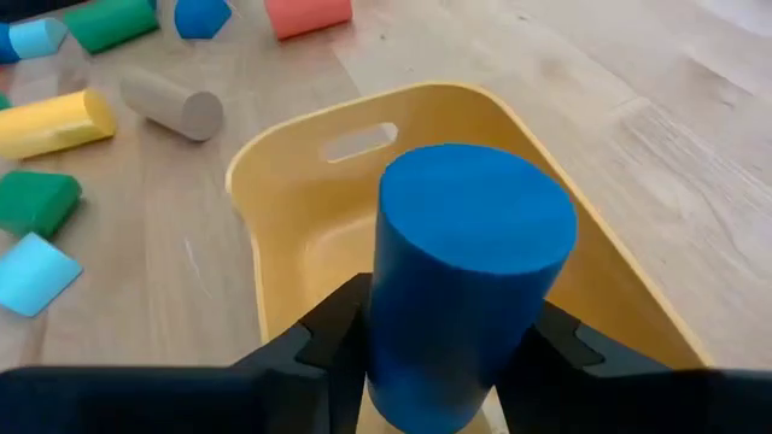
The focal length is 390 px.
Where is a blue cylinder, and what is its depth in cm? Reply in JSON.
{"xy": [475, 228], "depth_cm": 5.9}
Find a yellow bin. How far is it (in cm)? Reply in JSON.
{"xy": [304, 197], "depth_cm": 16.8}
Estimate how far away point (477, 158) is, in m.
0.071
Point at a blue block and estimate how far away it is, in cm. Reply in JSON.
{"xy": [9, 58], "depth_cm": 31.9}
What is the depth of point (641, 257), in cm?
16.5
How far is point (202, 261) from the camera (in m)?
0.189
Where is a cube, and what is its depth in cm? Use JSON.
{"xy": [39, 194], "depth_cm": 19.8}
